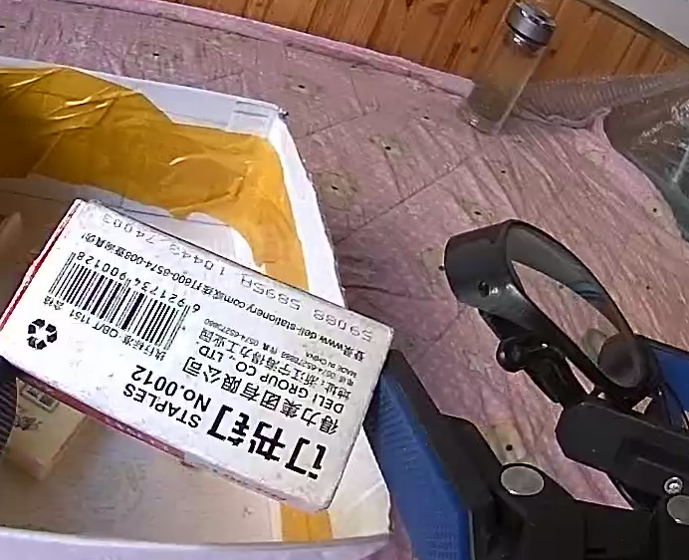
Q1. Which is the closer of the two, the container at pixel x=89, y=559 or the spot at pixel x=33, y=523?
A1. the container at pixel x=89, y=559

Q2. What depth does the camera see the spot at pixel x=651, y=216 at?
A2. 90.1cm

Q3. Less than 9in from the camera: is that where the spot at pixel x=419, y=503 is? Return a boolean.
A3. true

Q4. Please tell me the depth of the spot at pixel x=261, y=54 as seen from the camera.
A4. 73.4cm

